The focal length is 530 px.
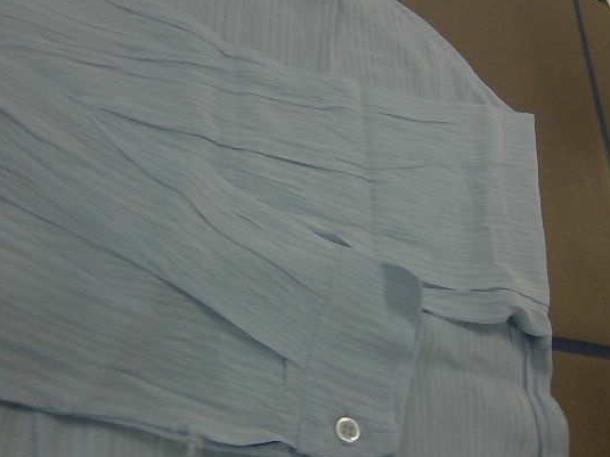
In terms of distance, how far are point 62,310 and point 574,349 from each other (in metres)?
0.33

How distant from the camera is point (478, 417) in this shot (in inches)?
11.72

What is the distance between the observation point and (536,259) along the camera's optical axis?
35.5 cm

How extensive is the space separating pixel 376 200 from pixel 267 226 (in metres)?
0.08

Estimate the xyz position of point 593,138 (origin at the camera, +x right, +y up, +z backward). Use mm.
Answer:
(260, 81, -478)

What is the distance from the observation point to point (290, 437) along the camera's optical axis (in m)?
0.24

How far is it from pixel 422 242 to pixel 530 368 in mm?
107

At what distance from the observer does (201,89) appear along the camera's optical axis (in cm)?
28.0

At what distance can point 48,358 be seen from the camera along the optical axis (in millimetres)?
201

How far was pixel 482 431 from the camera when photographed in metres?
0.30

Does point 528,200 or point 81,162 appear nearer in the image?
point 81,162

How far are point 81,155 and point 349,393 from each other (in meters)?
0.17

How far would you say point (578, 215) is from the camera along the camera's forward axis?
42.4 cm

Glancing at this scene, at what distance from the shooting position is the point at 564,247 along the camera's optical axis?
1.309 feet

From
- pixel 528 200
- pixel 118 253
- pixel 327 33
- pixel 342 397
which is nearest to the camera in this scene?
pixel 118 253

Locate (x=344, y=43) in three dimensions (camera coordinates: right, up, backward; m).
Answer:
(0.026, 0.122, -0.353)

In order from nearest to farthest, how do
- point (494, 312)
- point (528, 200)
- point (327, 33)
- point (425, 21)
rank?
point (494, 312), point (327, 33), point (528, 200), point (425, 21)

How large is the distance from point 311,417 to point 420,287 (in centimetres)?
10.4

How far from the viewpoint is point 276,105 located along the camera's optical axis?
303mm

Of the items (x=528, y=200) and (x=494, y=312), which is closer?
(x=494, y=312)

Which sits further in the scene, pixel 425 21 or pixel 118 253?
pixel 425 21

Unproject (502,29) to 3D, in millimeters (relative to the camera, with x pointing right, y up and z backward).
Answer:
(172, 174, -464)

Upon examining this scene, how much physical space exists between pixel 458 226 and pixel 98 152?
0.22 meters
